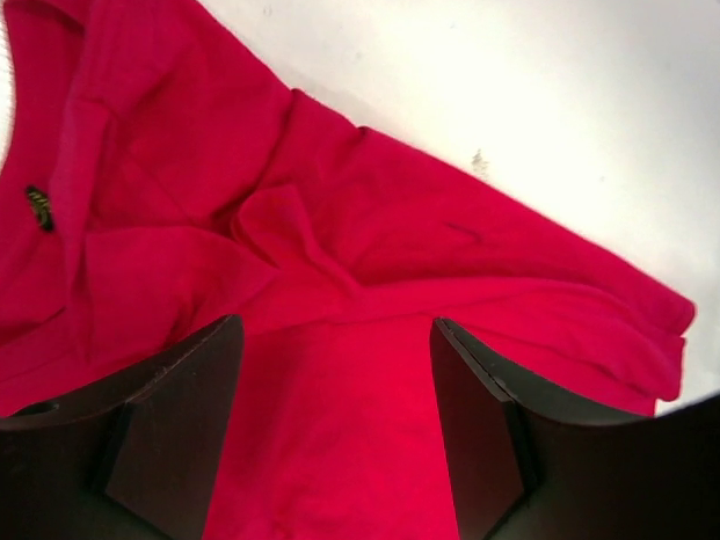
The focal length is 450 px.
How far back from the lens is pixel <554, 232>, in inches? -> ~14.2 inches
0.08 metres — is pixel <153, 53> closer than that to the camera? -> no
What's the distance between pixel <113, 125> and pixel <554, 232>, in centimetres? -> ~31.1 centimetres
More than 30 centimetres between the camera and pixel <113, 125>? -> no
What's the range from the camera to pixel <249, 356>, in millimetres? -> ~248 millimetres
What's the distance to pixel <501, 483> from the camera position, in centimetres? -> ~7.7 centimetres
